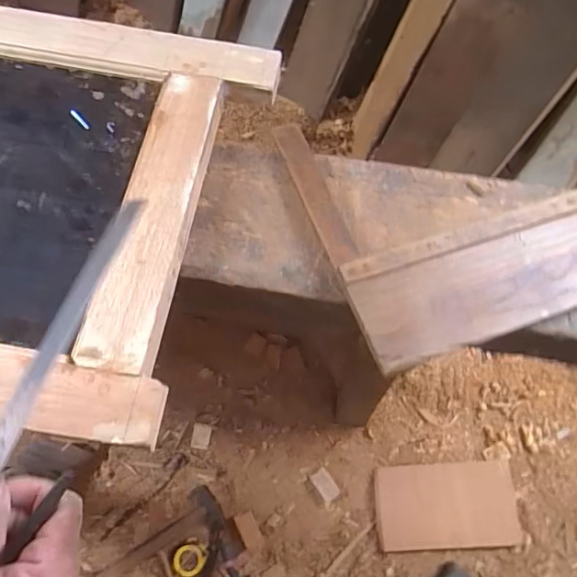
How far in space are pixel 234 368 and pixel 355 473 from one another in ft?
1.063

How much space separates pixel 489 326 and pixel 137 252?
0.354m

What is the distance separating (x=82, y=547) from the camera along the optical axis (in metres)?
0.984

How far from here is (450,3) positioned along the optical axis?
0.849 metres

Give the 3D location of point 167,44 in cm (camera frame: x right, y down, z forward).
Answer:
(-14.6, -29.5, 61.9)

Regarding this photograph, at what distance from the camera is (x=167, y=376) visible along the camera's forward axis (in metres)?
1.079

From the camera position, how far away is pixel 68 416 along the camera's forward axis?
0.443m

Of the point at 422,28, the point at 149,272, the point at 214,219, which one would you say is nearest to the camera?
the point at 149,272

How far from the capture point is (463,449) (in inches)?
40.45

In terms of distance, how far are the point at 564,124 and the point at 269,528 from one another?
910 mm

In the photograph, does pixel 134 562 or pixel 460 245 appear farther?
pixel 134 562

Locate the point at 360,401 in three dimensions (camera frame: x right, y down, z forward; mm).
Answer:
(121, 190, 857)

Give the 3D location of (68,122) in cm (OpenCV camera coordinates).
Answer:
(-24.7, -18.6, 57.5)

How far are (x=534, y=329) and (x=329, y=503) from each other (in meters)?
0.632

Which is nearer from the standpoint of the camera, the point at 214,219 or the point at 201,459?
the point at 214,219

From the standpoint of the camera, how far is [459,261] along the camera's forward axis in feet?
1.731

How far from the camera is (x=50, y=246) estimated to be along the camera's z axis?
52.2 cm

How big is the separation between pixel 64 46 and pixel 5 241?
0.844 feet

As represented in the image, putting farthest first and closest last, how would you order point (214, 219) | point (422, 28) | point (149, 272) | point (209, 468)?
point (209, 468), point (422, 28), point (214, 219), point (149, 272)

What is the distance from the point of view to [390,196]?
589 millimetres

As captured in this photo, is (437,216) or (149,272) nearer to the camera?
(149,272)

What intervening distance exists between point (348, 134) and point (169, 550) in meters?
0.906

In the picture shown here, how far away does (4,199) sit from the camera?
538 mm
